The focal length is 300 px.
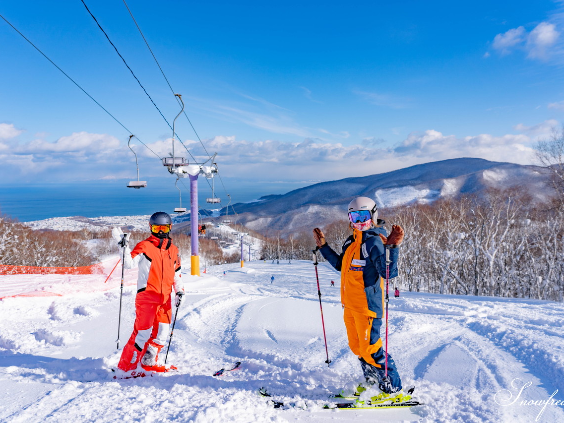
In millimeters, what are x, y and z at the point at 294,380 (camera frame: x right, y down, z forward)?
(149, 2111, 3808)

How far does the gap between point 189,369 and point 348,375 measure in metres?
2.11

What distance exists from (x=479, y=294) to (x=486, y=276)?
1.76 meters

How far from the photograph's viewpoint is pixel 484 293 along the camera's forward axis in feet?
88.7

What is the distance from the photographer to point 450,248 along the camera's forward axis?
25.9m

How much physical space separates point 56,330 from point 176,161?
27.4ft

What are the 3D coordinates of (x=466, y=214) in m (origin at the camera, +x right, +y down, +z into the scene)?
(22.73, 0.40, 38.62)

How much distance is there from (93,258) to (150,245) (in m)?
55.8

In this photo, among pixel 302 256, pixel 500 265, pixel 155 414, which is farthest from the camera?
pixel 302 256

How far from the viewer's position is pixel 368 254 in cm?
342

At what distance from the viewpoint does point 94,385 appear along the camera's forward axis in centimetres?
341

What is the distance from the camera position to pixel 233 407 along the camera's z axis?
296cm

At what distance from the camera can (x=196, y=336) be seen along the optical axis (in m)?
5.64

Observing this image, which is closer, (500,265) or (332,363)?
(332,363)

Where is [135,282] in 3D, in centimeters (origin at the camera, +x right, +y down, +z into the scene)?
(-616, 299, 1249)

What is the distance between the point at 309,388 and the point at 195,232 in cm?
1190

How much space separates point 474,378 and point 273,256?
213 feet

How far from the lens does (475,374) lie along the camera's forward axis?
380 cm

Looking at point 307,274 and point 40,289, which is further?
point 307,274

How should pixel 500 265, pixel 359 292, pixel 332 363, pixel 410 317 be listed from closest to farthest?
1. pixel 359 292
2. pixel 332 363
3. pixel 410 317
4. pixel 500 265

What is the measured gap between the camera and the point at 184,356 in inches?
180

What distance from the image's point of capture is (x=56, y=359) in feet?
13.7

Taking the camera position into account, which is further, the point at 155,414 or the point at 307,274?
the point at 307,274
